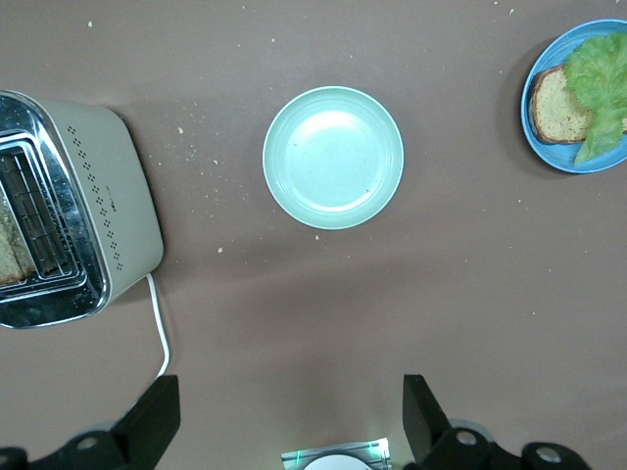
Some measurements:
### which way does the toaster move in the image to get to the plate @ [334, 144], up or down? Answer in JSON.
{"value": "up"}

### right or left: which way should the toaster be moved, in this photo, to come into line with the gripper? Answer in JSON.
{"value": "right"}

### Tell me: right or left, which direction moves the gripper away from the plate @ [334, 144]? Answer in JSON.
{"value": "left"}

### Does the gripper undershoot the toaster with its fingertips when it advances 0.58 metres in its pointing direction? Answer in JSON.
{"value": false}

